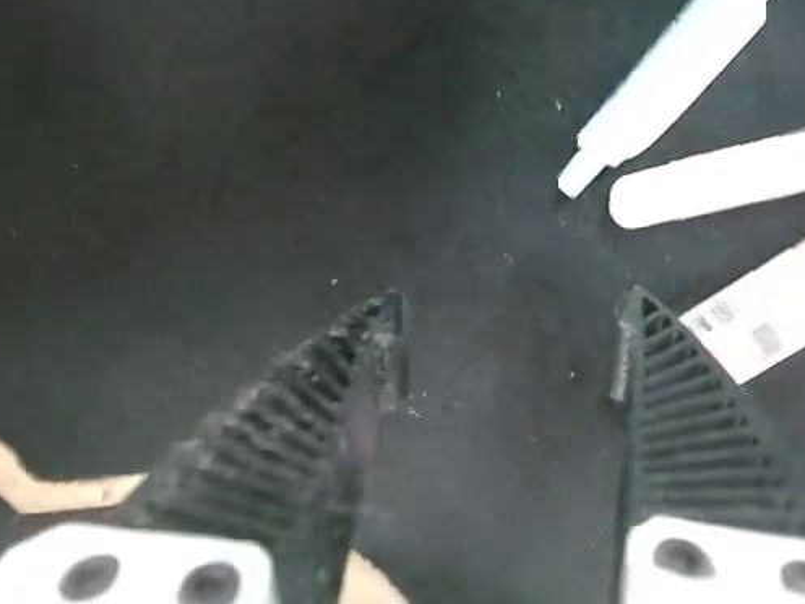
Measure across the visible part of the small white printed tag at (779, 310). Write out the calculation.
True size ≈ 2.2 cm
Endpoints: (755, 270), (804, 349)
Apparent size = √((804 - 755)² + (349 - 270)²) = 93 px
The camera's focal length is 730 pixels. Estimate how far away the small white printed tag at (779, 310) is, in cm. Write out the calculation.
Distance from the camera = focal length · true size / apparent size = 730 · 2.2 / 93 = 17.3 cm
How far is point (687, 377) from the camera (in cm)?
10.5
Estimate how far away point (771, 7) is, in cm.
17.4
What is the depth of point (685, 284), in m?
0.188
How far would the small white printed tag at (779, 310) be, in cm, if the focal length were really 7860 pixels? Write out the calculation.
Distance from the camera = focal length · true size / apparent size = 7860 · 2.2 / 93 = 185.9 cm
